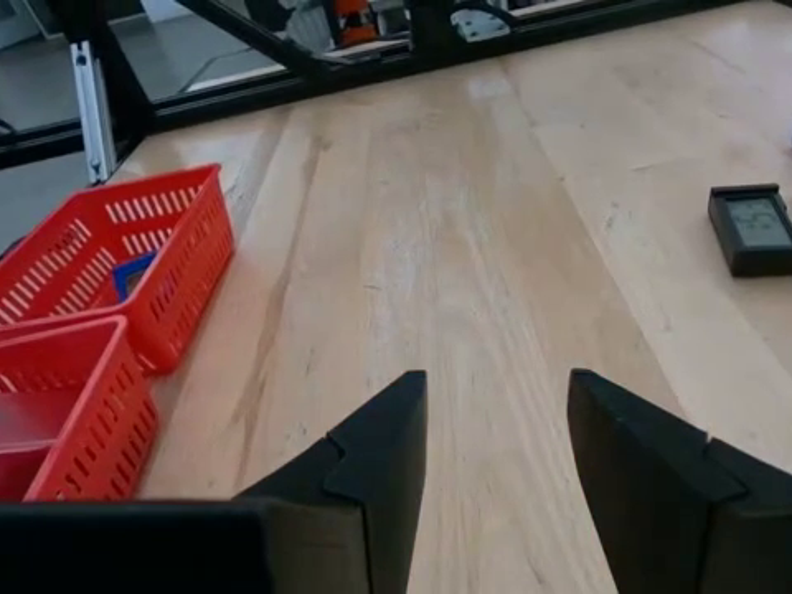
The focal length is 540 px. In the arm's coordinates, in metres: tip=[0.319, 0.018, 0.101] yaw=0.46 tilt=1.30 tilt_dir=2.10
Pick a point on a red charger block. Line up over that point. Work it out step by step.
Red charger block: pixel (0, 426)
Spot straight below the gripper: below the picture
Gap right in the picture ≈ -0.200 m
Gap up in the picture ≈ 0.060 m
Picture right, in the arm's axes = (cos(yaw), sin(yaw)) = (cos(0.46), sin(0.46)) = (0.896, 0.444)
Picture up, in the arm's axes = (-sin(yaw), cos(yaw)) = (-0.444, 0.896)
Move = gap right * picture right + gap up * picture up = -0.200 * (0.896, 0.444) + 0.060 * (-0.444, 0.896) = (-0.206, -0.035) m
New position = tip + move = (0.319, 0.018) + (-0.206, -0.035) = (0.113, -0.017) m
Distance to move = sqrt((-0.206)^2 + (-0.035)^2) = 0.209 m
Lined up before moving (within 0.02 m)? 0.209 >= 0.02, so no
